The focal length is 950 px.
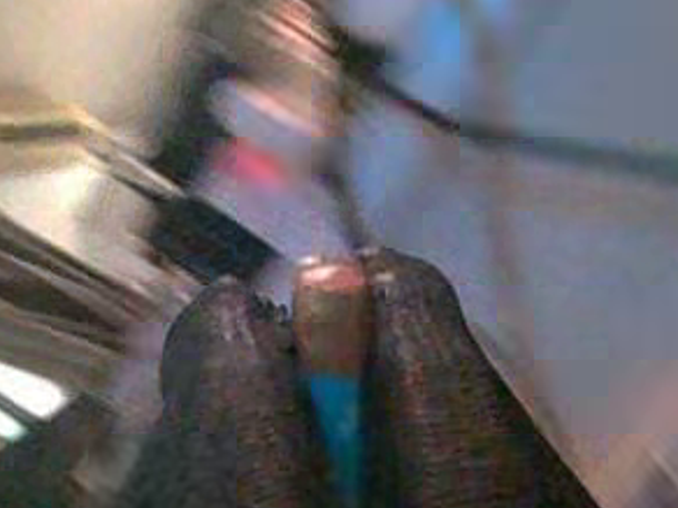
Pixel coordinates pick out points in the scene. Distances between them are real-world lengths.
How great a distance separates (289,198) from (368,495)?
43.1 centimetres

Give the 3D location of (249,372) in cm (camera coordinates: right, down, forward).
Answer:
(-0.7, 1.0, 7.5)

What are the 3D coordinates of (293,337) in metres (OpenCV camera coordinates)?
(-0.004, 0.008, 0.084)

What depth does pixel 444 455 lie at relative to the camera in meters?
0.065

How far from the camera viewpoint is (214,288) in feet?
0.293

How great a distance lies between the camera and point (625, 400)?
0.459 metres

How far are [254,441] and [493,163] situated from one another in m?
0.378

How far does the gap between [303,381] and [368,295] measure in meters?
0.011

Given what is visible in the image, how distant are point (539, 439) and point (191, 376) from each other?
0.027 m

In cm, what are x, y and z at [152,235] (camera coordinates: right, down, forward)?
(-10.9, -1.0, 53.5)

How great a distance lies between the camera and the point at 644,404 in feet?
1.504

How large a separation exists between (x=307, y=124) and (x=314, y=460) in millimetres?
388

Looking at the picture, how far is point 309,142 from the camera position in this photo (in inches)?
17.43

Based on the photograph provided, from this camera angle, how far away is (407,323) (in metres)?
0.079

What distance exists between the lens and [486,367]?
7.6cm

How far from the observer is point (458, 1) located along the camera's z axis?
41.2cm

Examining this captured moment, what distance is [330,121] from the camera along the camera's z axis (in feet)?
1.463
